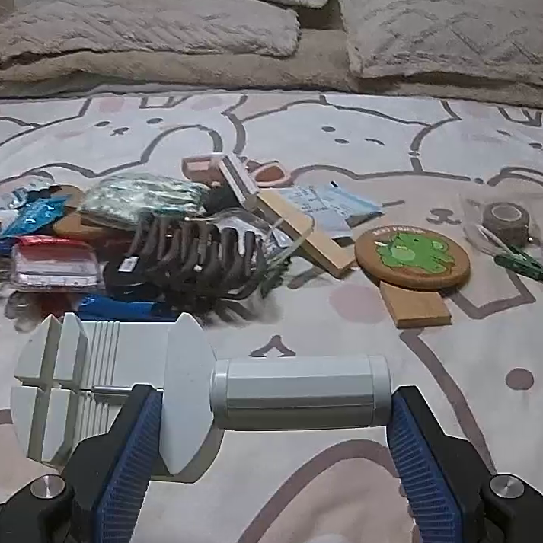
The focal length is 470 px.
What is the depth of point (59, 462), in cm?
11.1
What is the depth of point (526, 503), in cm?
6.7
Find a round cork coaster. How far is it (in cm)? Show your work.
Pixel: (414, 258)
Opposite edges: (355, 250), (469, 266)
Size in the image = √((469 - 355)² + (266 - 250)²) = 115 px
Physical size ≈ 9.4 cm
Distance = focal length · physical size / size in the image = 470 · 9.4 / 115 = 38.4 cm
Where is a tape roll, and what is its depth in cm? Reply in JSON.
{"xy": [507, 221], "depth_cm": 38.9}
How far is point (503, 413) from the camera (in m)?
0.246
